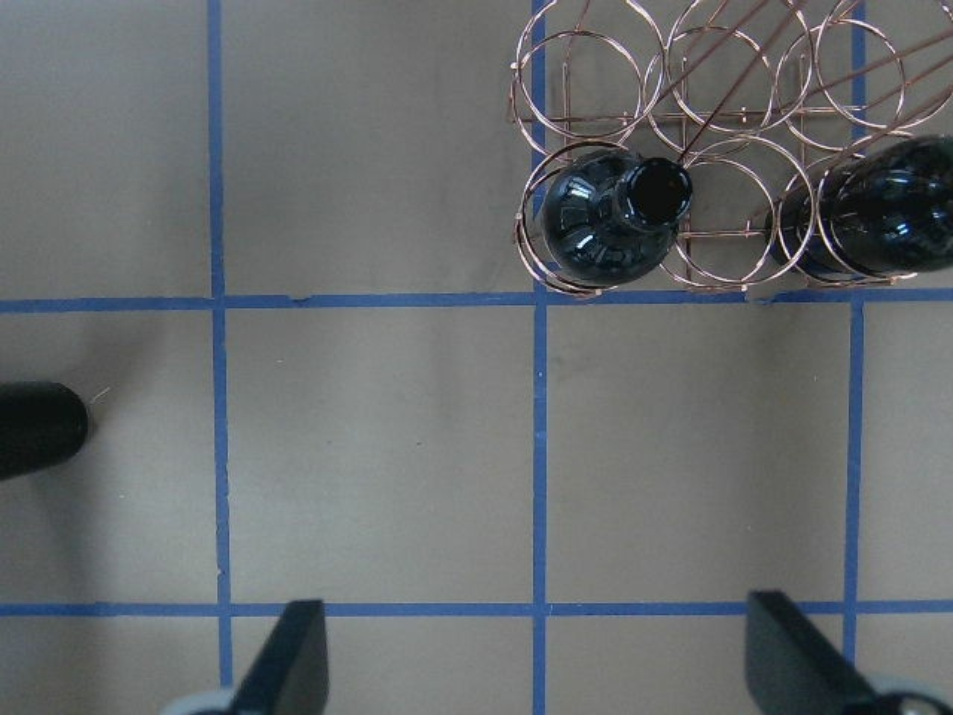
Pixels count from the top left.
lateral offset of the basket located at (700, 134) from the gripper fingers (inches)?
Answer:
Right 5.8 in
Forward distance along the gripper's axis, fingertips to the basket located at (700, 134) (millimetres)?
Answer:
360 mm
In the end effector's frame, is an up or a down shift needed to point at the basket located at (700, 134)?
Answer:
Up
